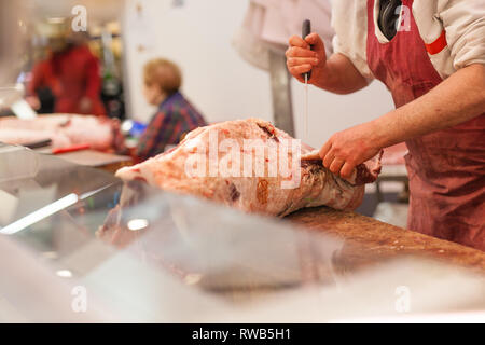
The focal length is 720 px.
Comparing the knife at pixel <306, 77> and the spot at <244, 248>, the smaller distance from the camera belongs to the spot at <244, 248>.
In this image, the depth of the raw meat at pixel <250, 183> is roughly 158 centimetres.
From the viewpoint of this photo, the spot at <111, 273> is 124 centimetres away.
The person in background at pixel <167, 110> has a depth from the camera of 319 centimetres.
